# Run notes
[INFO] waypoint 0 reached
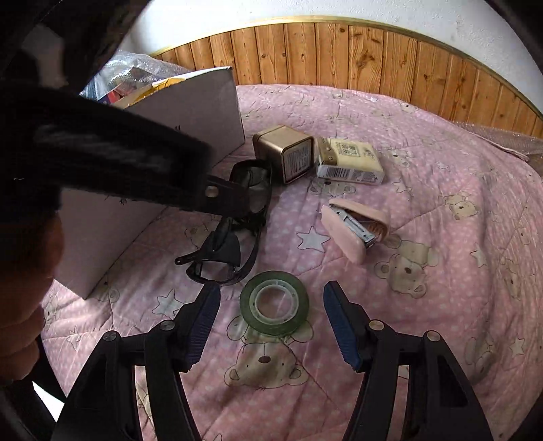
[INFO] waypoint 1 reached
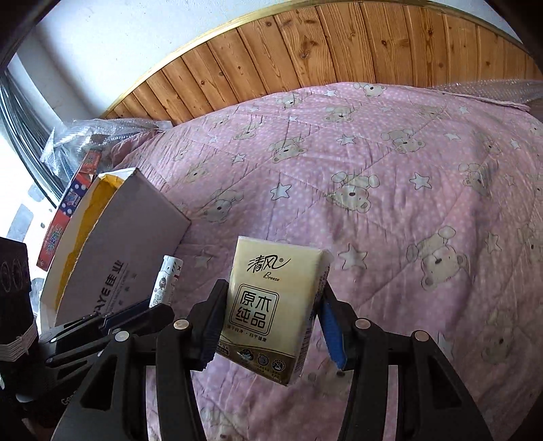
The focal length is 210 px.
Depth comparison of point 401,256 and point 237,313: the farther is point 401,256.
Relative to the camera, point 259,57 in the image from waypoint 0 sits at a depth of 479 millimetres.
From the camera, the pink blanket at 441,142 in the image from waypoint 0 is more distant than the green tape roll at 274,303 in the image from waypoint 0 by 139 millimetres.
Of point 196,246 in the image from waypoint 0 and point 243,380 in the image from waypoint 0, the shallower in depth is point 243,380 in the image from waypoint 0.
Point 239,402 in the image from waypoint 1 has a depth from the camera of 143 millimetres.
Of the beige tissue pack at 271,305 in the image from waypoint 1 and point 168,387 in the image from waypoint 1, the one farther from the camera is the beige tissue pack at 271,305 in the image from waypoint 1.
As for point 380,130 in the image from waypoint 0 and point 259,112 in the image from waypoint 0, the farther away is point 259,112 in the image from waypoint 0.
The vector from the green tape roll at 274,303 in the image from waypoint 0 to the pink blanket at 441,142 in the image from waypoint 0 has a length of 423 millimetres.
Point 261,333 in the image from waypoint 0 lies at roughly 131 millimetres from the camera.
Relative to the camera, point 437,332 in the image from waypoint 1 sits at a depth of 108 millimetres.
